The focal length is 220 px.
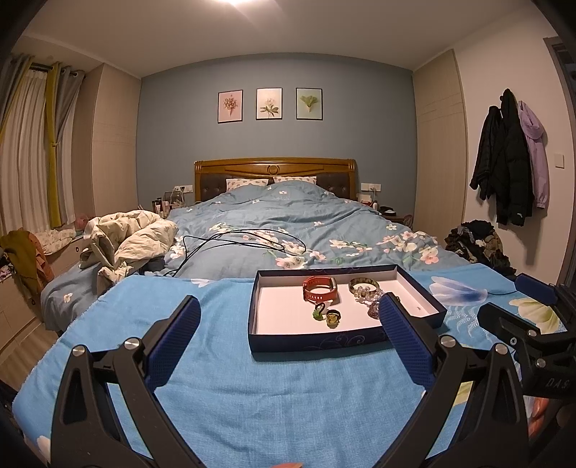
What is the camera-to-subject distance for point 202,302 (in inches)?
13.67

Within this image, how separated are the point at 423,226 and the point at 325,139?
5.120 feet

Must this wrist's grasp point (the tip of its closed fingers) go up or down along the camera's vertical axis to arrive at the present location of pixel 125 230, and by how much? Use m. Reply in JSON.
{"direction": "up", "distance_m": 0.043}

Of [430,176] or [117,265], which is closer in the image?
[117,265]

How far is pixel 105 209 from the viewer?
5.983ft

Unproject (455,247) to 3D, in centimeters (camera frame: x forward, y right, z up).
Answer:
(143.6, 135.7, -12.1)

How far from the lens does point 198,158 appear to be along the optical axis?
234.9 cm

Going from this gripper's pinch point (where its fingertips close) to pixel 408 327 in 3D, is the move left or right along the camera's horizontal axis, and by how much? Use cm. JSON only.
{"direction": "right", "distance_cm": 5.1}

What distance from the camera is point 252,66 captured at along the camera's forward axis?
2.046 meters

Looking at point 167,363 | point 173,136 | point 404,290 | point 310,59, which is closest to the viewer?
point 167,363

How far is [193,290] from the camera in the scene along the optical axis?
38.5cm

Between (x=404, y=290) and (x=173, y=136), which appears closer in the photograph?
(x=404, y=290)

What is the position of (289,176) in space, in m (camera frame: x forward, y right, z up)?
(2.287, -0.001, 0.594)

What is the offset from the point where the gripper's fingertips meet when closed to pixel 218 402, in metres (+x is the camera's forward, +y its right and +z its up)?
(0.040, -0.073, -0.141)

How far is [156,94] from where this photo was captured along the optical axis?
2077 millimetres

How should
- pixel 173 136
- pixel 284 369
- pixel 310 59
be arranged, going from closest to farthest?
pixel 284 369 → pixel 310 59 → pixel 173 136

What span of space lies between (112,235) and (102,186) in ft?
5.980

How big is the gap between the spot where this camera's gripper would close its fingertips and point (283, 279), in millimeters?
300

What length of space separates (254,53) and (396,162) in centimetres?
218.6

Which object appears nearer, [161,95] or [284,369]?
[284,369]

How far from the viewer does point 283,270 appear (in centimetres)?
42.8

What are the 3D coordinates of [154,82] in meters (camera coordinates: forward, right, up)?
(2.022, -1.788, 1.991)

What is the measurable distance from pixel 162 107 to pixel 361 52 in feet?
8.267

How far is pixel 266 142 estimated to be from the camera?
231.6 centimetres

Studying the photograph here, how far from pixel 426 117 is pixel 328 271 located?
2618 mm

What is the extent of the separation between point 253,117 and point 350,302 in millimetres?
2399

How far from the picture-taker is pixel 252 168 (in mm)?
2313
